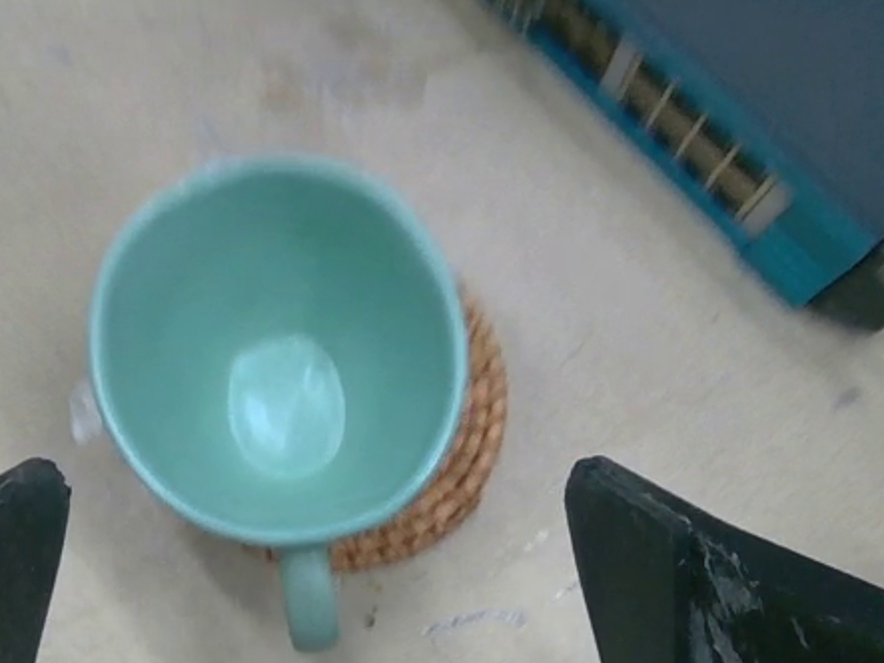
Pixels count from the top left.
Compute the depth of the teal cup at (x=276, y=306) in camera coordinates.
9.8 in
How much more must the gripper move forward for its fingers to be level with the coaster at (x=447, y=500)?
1.9 in
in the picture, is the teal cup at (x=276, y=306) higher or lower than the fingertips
higher
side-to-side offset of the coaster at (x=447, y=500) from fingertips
1.4 in to the right
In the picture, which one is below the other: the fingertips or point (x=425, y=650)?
point (x=425, y=650)
